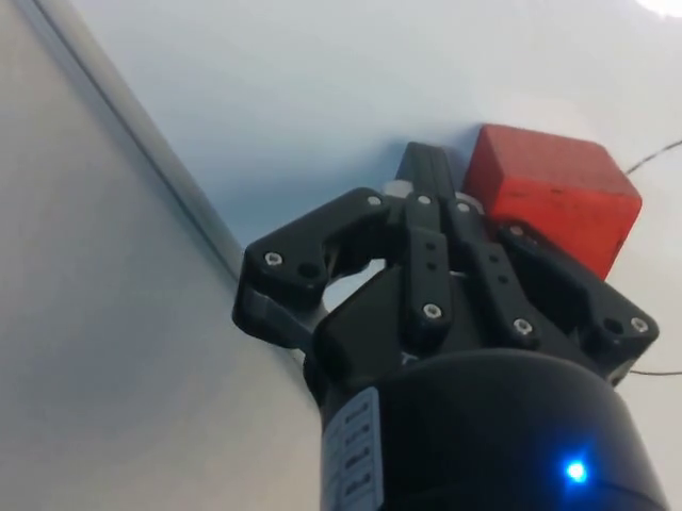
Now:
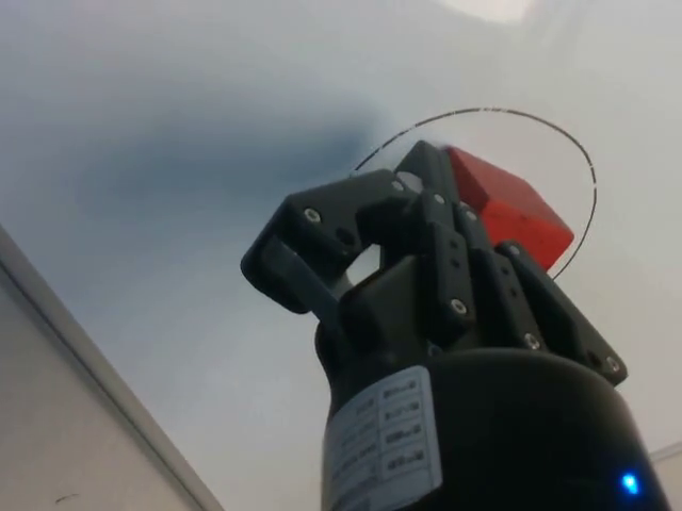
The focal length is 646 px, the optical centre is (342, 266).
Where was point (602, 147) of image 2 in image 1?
out of view
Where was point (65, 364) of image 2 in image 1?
[301, 387]
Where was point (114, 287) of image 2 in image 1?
hidden
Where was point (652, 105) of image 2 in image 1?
out of view
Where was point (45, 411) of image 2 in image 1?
[283, 431]
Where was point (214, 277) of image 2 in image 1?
hidden
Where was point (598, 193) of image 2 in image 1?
out of view
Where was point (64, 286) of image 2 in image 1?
hidden
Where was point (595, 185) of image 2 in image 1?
out of view
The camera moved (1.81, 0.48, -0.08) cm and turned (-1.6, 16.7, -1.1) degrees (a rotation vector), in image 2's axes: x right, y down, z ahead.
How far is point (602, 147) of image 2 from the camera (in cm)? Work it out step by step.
In image 1: out of view, so can't triangulate
Depth ≈ 33.1 cm
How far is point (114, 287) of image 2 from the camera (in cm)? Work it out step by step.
In image 1: hidden, so can't triangulate
Depth ≈ 31.9 cm
